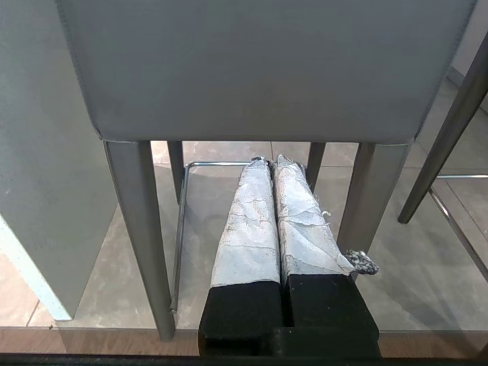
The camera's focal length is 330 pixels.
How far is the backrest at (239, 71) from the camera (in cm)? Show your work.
Physical size: about 35.8 cm
Opposite edges: (77, 71), (446, 71)
Size in the image = 446 - 77 = 369 px
Depth = focal length * physical size / size in the image = 330 * 35.8 / 369 = 32.0 cm
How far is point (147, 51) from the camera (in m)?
0.30
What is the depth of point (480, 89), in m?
0.69
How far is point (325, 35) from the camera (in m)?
0.29
